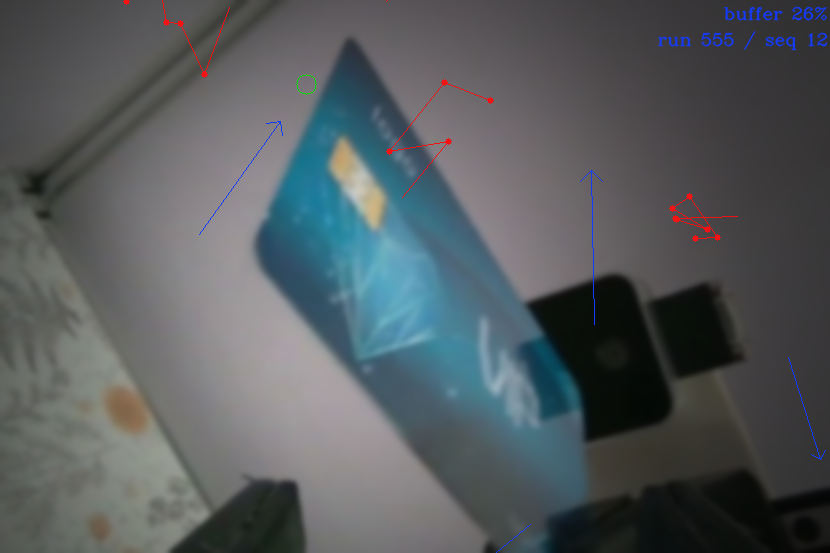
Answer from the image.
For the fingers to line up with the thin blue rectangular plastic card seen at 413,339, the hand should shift 0.3 inches to the left.
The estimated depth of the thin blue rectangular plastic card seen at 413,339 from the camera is 3.8 inches.
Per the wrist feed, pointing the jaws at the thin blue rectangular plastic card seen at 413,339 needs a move up.
